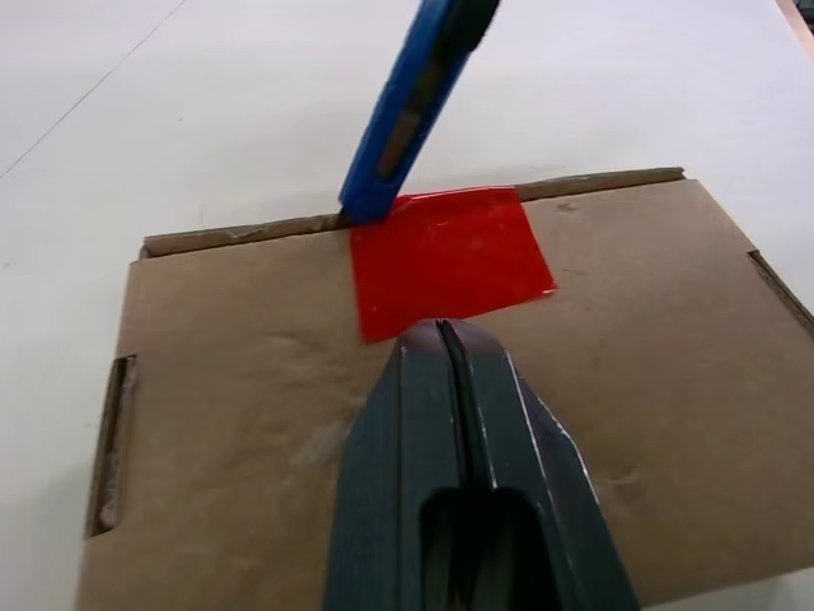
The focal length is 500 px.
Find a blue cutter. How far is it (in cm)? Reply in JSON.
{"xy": [448, 28], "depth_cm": 8.0}
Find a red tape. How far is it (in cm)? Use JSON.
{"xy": [453, 253], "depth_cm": 11.8}
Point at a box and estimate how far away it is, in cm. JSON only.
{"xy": [668, 353], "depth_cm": 10.7}
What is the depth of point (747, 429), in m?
0.10
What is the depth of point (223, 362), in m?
0.10
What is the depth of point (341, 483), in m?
0.06
